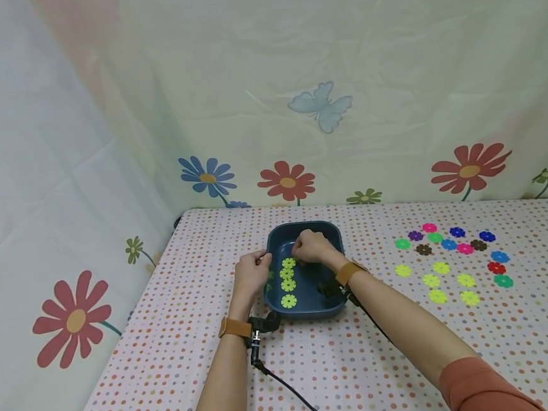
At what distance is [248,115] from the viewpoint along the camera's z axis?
633 mm

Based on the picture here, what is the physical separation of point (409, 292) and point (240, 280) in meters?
0.341

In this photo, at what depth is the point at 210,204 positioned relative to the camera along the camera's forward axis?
2.986 feet

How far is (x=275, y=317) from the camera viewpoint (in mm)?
551

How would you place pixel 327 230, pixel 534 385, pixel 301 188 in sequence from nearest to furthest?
pixel 534 385, pixel 327 230, pixel 301 188

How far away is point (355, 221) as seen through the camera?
2.531 feet

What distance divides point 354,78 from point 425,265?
0.451m

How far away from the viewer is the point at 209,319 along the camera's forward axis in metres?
0.641

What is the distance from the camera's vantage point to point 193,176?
0.814m

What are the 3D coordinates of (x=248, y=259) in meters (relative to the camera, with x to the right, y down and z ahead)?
(-0.051, 0.119, 0.599)

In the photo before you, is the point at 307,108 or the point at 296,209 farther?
the point at 296,209

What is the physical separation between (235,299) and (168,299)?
25.0cm

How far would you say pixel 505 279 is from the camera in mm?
587

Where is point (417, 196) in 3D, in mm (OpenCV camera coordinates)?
(372, -27, 767)

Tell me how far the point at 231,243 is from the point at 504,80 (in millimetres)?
690

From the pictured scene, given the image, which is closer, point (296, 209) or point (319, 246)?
point (319, 246)

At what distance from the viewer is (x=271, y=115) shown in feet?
2.058

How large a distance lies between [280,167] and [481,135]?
44.1cm

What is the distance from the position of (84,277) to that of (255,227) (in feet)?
1.310

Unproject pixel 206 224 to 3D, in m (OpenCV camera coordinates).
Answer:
(-0.193, 0.062, 0.870)

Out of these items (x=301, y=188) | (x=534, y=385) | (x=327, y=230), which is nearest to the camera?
(x=534, y=385)

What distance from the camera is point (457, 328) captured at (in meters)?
0.534

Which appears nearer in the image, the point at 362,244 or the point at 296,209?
the point at 362,244
